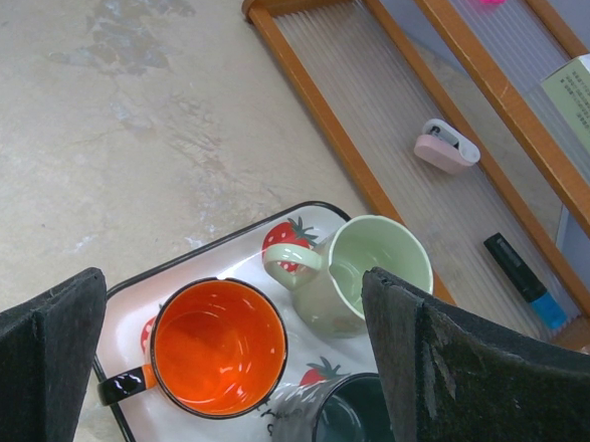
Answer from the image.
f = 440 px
distance, fingertips to the dark cup at [332, 430]: 0.262 m
measured fingertip distance to the tray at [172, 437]: 0.228 m
the pale green cup at [373, 243] along-axis offset from the gripper tips: 0.136 m
forward distance from the fingertips along the tool axis to the orange cup at [216, 342]: 0.068 m
